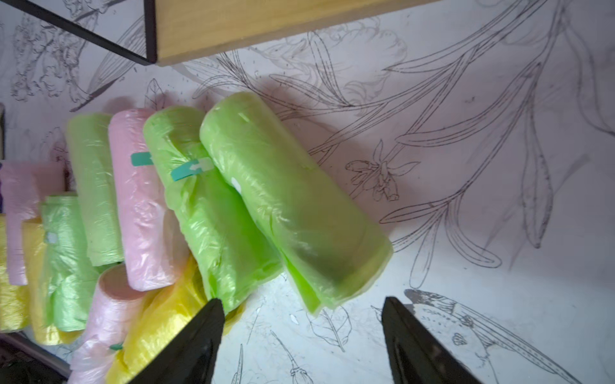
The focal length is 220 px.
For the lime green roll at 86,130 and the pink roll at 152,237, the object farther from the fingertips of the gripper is the lime green roll.
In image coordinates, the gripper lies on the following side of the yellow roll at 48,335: right.
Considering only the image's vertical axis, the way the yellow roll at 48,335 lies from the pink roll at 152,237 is down.
